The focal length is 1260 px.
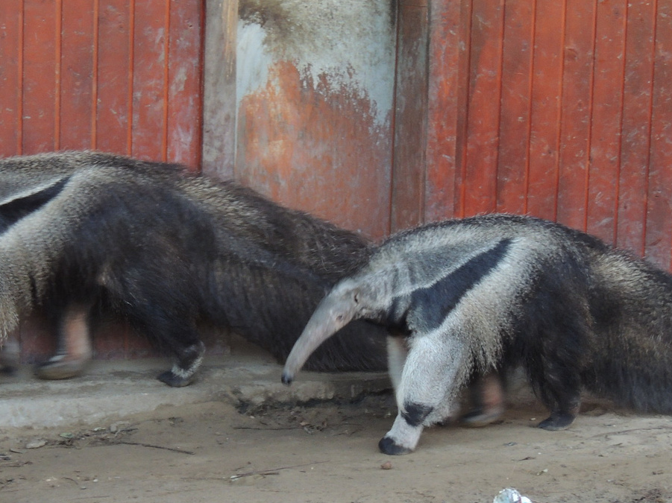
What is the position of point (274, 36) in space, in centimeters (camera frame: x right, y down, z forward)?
(-35, -123, 721)

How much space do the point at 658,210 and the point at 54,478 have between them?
159 inches

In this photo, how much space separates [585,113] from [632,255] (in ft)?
3.73

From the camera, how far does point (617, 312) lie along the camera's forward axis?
6.42 m

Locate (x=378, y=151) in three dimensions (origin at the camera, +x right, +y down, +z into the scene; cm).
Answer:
(25, -59, 749)

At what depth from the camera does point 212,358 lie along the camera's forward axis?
707cm

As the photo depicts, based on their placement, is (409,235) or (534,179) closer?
(409,235)

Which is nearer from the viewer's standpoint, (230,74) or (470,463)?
(470,463)

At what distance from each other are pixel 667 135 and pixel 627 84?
0.41 m

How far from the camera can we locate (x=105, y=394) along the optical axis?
21.1 feet

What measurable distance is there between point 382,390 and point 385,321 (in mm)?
1074

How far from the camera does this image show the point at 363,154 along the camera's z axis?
24.5 ft

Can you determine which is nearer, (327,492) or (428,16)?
(327,492)

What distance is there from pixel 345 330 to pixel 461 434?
0.92 metres

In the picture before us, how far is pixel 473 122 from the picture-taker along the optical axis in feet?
23.9

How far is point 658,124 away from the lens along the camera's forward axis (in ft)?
25.0

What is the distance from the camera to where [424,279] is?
5918 mm

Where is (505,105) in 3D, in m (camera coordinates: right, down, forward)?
(0.97, -0.84, 7.33)

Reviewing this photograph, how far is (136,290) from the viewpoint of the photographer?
638 centimetres

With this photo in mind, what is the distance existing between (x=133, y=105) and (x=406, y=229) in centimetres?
161

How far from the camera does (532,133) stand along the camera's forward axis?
7.41 m
